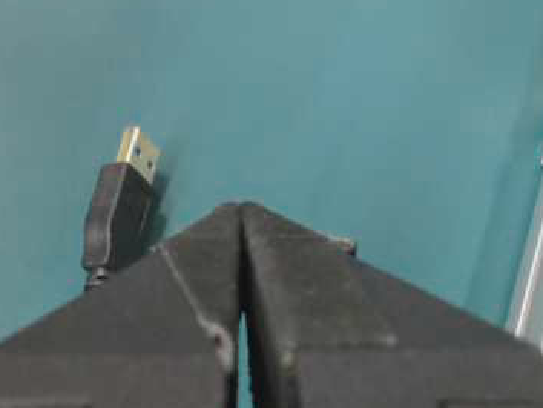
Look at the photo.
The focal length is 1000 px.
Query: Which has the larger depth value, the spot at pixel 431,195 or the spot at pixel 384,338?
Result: spot at pixel 431,195
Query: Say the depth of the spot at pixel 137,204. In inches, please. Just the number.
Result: 9.5
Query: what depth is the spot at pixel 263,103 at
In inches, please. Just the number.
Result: 11.0
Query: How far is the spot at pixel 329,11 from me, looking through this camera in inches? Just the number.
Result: 12.0
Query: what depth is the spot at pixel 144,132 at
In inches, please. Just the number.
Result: 10.5
